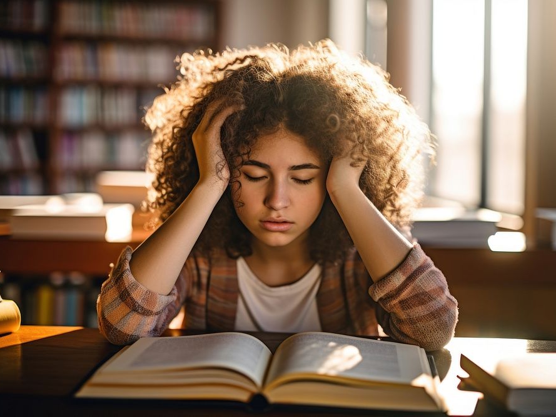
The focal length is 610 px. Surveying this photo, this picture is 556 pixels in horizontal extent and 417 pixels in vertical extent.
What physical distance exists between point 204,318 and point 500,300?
1.13m

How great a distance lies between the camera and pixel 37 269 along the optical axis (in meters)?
1.66

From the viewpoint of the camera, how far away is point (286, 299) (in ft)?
4.20

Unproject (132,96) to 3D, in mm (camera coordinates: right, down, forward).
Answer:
(-1097, -843, 4586)

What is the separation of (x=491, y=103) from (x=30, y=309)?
262cm

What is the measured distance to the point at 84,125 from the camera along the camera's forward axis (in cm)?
453

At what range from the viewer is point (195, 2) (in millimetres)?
4560

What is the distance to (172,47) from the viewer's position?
4599mm

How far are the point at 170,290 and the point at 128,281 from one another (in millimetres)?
84

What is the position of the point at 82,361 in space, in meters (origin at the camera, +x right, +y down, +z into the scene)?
(-0.28, 0.22, 0.87)

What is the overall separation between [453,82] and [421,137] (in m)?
2.69

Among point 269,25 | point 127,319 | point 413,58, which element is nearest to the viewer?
point 127,319

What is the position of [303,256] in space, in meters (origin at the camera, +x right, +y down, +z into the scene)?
(0.06, 0.10, 1.31)

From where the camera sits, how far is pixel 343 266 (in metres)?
1.29

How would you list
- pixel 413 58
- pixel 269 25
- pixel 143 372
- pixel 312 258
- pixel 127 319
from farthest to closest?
pixel 269 25 > pixel 413 58 > pixel 312 258 > pixel 127 319 > pixel 143 372

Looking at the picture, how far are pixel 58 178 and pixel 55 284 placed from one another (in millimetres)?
2115

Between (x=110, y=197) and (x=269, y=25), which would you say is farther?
(x=269, y=25)

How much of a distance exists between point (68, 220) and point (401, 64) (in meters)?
2.14

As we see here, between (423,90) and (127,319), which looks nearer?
(127,319)

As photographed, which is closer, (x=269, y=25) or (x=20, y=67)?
(x=20, y=67)

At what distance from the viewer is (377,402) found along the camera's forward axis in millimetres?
664

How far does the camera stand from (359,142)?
1158 mm

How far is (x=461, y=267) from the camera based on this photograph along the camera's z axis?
5.18 ft
